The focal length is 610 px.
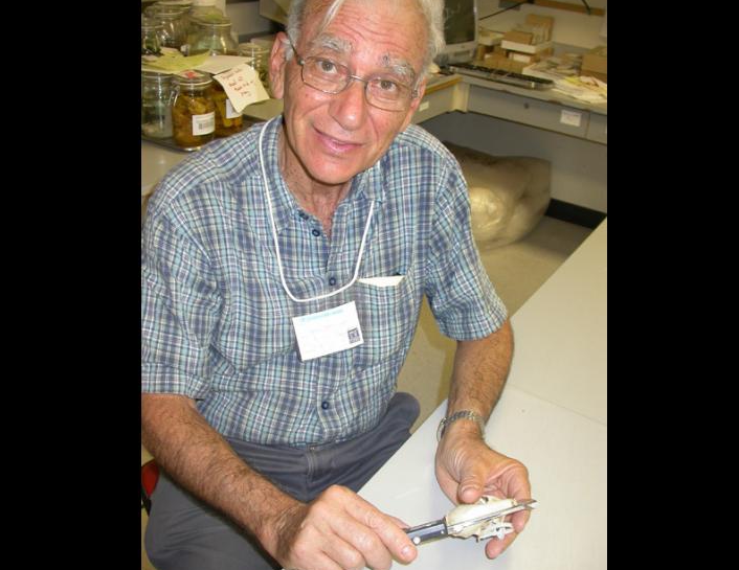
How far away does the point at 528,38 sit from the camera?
10.6 feet

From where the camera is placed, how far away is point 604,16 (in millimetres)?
3436

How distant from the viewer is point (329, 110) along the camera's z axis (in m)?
1.06

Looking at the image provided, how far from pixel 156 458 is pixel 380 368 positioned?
44 centimetres

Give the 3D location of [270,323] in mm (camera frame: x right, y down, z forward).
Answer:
(-177, 69, 1100)

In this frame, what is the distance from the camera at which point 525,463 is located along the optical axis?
39.8 inches

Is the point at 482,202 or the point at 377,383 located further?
the point at 482,202

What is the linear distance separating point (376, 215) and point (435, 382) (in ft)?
4.80

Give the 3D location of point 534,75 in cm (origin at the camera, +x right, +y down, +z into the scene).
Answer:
(81, -103, 301)

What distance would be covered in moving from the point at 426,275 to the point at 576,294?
429 millimetres

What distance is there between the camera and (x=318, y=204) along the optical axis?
46.5 inches

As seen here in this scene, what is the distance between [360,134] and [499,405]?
1.83 ft

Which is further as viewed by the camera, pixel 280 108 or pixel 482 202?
pixel 482 202

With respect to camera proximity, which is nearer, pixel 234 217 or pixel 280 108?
pixel 234 217

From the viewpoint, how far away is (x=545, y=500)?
37.1 inches

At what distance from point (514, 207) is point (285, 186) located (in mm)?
2657

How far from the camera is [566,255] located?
3520 mm

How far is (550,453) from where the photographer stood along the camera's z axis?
103 cm

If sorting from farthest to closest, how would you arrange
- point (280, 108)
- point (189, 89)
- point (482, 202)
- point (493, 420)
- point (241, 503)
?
1. point (482, 202)
2. point (280, 108)
3. point (189, 89)
4. point (493, 420)
5. point (241, 503)

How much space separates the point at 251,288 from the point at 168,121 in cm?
111

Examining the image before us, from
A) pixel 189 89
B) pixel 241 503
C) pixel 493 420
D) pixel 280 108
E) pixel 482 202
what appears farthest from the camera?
pixel 482 202

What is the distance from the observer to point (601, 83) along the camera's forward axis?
2976 mm

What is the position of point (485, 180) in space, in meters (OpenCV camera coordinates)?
(0.66, -0.60, 3.52)
